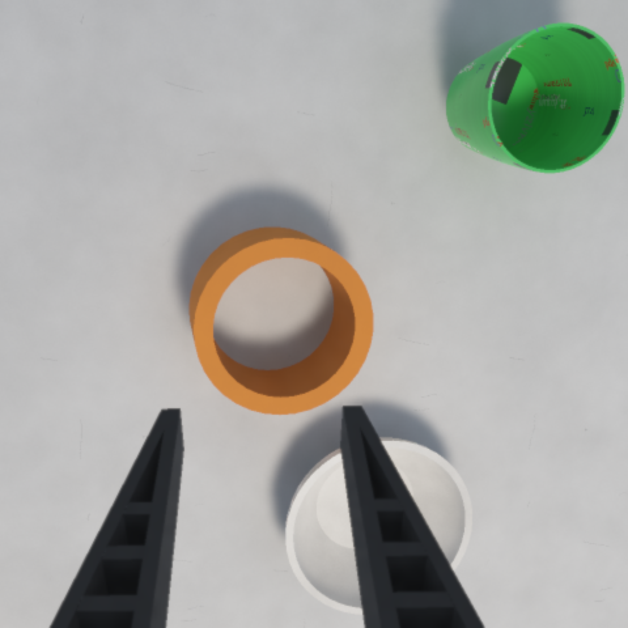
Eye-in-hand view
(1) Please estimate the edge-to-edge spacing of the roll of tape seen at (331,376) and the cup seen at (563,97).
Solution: 9.0 cm
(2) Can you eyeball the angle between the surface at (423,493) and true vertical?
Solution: 47°
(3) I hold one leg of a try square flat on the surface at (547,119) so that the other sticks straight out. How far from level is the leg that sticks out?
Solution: 8°
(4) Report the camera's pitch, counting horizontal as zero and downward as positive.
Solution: 72°
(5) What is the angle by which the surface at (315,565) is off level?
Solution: 57°
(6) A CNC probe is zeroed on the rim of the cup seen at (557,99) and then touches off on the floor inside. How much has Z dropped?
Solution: 6.7 cm
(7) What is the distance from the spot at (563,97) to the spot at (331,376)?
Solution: 19.7 cm
